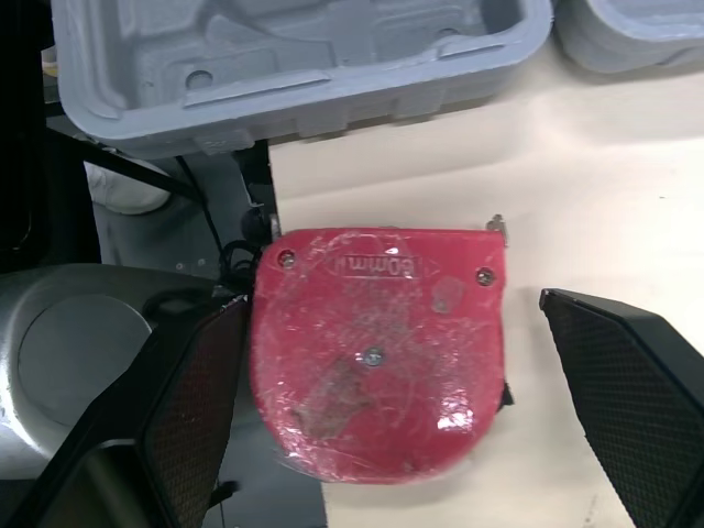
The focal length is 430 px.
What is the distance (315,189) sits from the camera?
0.396ft

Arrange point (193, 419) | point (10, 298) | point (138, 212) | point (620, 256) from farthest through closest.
point (138, 212) > point (10, 298) > point (620, 256) > point (193, 419)

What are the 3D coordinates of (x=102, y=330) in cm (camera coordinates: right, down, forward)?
(-10.7, 2.8, 18.3)

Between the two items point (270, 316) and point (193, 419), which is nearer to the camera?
point (193, 419)

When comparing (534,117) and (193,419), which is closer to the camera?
(193,419)

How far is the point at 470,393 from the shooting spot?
0.294ft

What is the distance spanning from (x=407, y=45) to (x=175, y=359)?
0.10 meters

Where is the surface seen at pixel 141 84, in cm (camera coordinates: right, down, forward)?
(-5.8, -5.0, 11.6)

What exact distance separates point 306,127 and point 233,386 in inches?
2.58

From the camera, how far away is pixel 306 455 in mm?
88

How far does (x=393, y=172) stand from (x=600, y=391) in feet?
0.24

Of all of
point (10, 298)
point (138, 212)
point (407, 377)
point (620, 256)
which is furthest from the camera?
point (138, 212)

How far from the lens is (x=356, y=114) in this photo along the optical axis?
109mm

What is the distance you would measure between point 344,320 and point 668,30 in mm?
101

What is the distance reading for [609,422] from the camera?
7.6 centimetres

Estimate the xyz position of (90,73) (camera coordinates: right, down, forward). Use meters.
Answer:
(-0.064, -0.047, 0.104)

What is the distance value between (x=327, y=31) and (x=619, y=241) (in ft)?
0.33

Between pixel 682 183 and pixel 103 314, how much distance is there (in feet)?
0.71

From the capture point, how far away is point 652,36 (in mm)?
99

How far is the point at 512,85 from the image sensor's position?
0.400ft

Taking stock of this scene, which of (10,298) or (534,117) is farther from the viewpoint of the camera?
(10,298)

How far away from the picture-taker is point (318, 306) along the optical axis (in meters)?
0.09

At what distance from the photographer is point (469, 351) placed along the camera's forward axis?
9.1 cm
